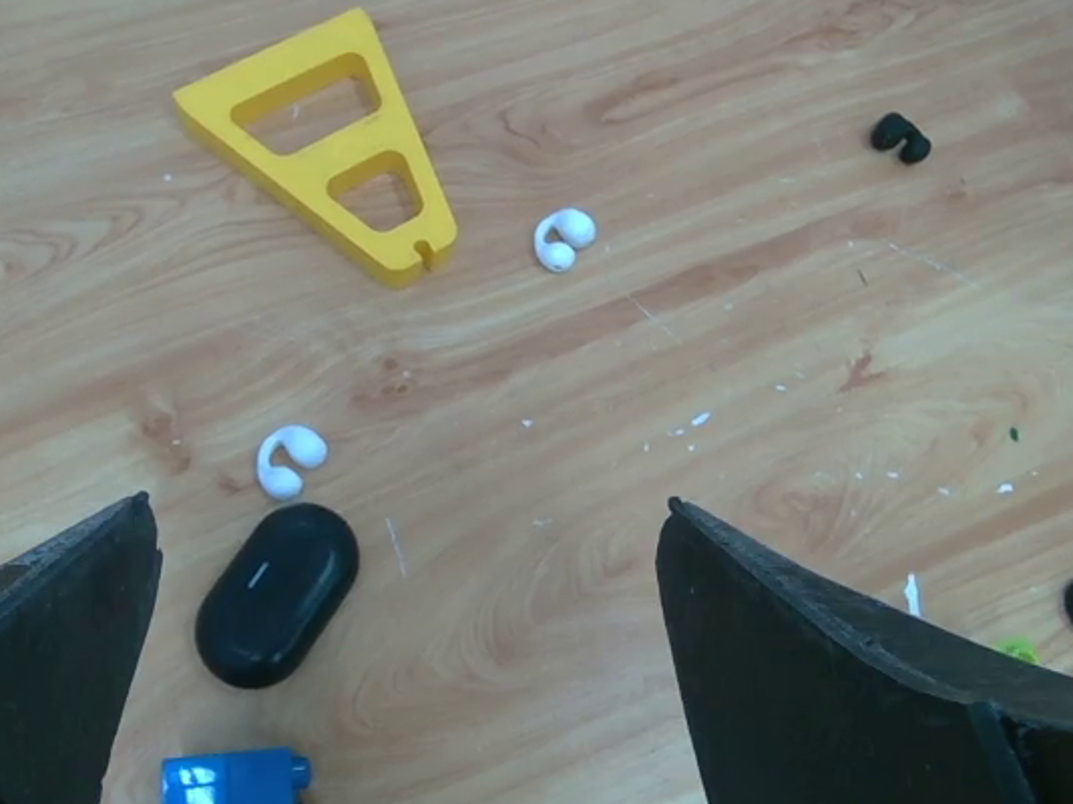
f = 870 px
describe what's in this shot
A dark two-fingered gripper over a wood-grain surface with a yellow piece with cutouts, a black oval case, two white C-shaped pieces, a small black curved piece, part of a blue block and some scattered white flecks.
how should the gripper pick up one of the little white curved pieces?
Close slowly and squeeze lightly, since it's small and could slip out or get damaged.
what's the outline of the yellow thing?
a tapered wedge, roughly triangular
